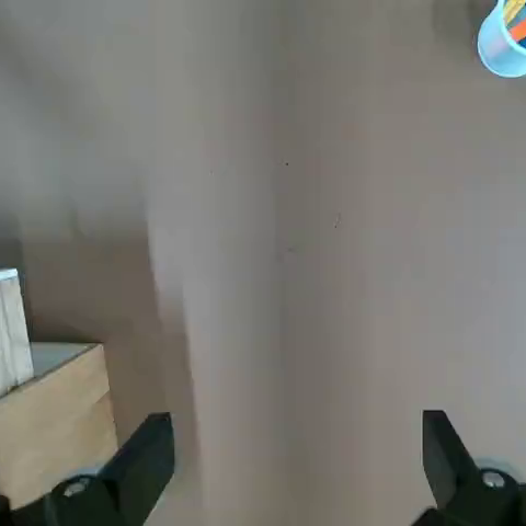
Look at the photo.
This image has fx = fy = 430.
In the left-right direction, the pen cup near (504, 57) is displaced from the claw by 7.8 inches to the right.
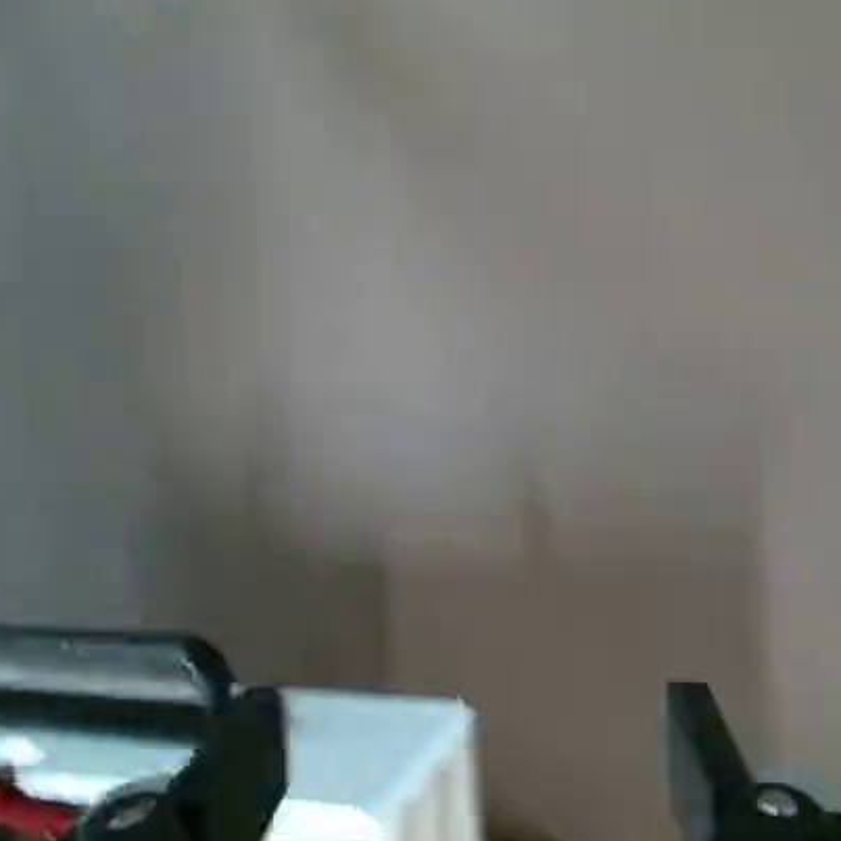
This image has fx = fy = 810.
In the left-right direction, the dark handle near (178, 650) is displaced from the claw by 4.9 inches to the left.
